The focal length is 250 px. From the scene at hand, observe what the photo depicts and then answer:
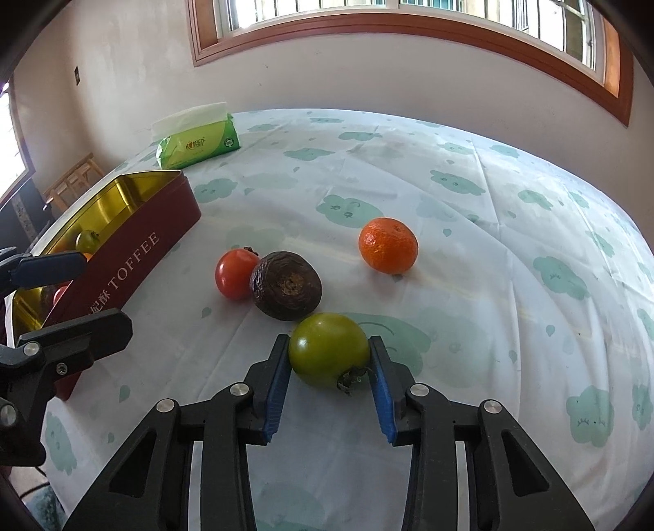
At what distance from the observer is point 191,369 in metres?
0.12

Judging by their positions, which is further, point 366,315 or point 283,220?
point 283,220

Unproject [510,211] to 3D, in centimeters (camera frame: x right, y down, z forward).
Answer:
(19.1, -6.9, 20.8)

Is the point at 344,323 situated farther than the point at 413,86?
No

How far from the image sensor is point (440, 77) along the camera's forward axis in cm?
46.1

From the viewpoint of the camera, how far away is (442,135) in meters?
0.35

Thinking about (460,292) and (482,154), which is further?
(482,154)

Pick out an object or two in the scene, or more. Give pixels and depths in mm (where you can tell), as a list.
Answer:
- red tomato (236,273): 139 mm
- dark wrinkled fruit (286,291): 130 mm
- wooden chair (73,177)
- orange (388,250): 145 mm
- green tomato (328,349): 96 mm

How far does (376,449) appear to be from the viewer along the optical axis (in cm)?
9.5

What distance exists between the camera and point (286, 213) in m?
0.21

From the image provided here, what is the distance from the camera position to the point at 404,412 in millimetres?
70

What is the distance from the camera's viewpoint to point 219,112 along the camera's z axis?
297 millimetres

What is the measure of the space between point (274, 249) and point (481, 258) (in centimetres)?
15.8

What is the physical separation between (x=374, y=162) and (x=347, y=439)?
0.28 metres

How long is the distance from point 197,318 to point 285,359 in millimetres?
81

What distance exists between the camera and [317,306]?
5.88 inches

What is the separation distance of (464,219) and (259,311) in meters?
0.18

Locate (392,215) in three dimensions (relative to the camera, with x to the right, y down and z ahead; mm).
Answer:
(54, -51, 203)
